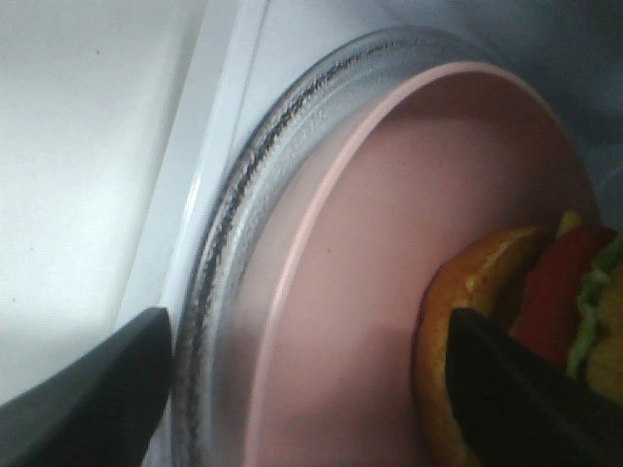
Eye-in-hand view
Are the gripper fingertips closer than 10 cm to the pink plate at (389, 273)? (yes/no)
Yes
